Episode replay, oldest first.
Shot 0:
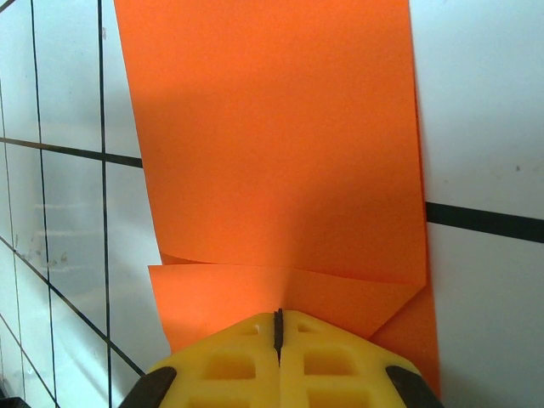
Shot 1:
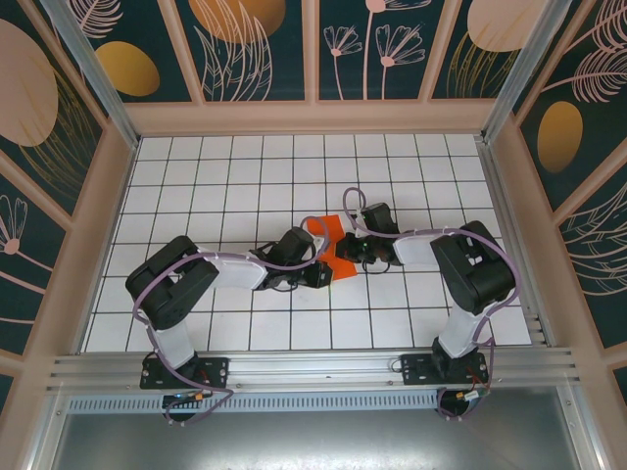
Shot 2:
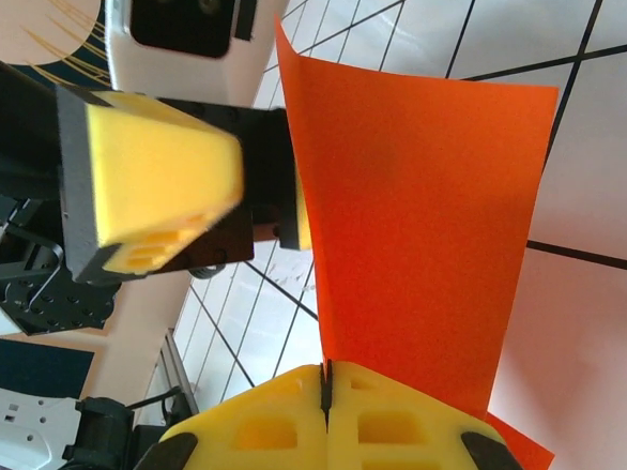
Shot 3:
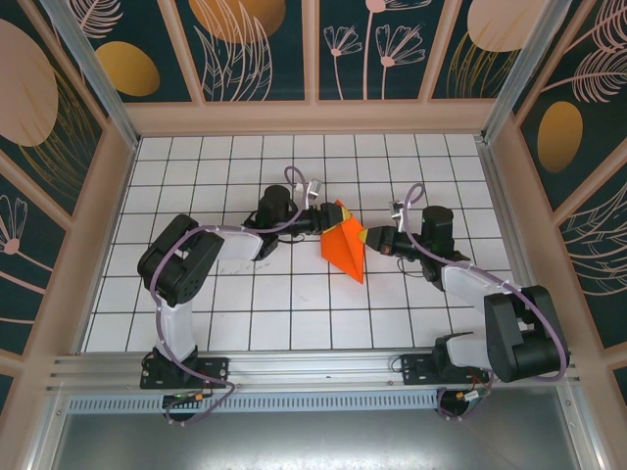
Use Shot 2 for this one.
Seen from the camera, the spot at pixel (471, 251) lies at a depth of 5.9 inches.
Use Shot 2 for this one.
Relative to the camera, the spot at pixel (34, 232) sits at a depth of 9.0 inches.
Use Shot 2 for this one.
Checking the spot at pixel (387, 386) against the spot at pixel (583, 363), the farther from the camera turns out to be the spot at pixel (583, 363).
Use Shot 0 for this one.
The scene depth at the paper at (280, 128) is 3.5 inches.
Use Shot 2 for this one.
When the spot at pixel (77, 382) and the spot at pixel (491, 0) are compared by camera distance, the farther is the spot at pixel (77, 382).
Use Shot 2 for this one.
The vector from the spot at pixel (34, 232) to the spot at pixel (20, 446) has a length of 11.3 inches.
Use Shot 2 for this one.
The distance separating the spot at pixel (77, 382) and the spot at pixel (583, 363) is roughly 31.9 inches.
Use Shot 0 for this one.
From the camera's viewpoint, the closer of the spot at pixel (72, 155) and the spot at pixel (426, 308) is the spot at pixel (426, 308).
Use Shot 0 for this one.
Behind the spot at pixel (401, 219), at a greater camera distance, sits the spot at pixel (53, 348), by 7.4 inches.
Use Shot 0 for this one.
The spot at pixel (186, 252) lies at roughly 4.8 inches from the camera.
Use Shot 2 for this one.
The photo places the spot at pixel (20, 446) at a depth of 15.6 inches.
